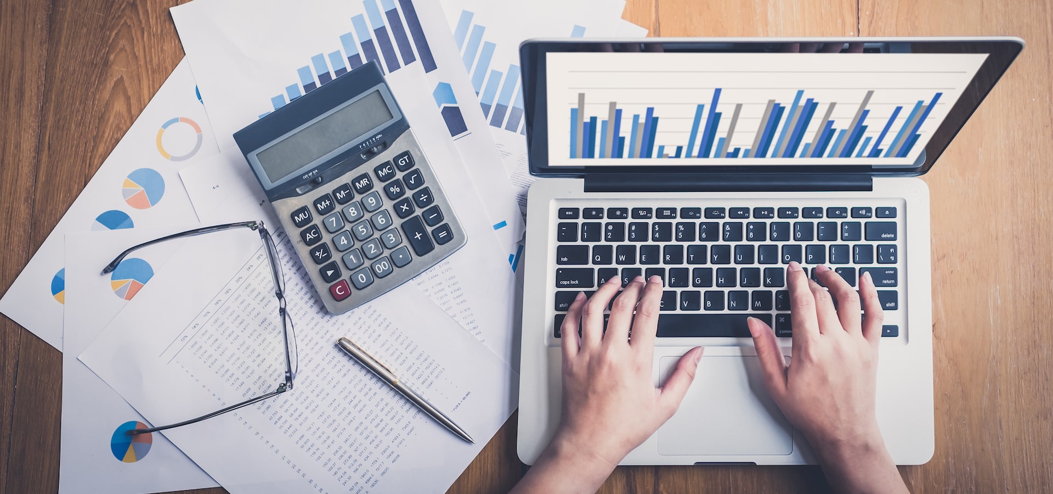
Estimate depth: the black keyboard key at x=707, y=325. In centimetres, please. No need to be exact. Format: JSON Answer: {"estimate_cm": 55}
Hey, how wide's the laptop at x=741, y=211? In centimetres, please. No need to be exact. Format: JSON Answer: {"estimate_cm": 37}
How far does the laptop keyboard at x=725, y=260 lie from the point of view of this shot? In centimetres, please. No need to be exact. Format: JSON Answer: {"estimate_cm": 55}
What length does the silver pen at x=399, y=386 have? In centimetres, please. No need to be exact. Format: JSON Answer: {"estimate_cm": 14}
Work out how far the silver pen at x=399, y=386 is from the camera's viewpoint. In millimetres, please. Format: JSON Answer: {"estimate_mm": 580}
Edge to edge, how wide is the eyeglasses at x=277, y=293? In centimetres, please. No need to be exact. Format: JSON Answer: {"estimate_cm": 15}
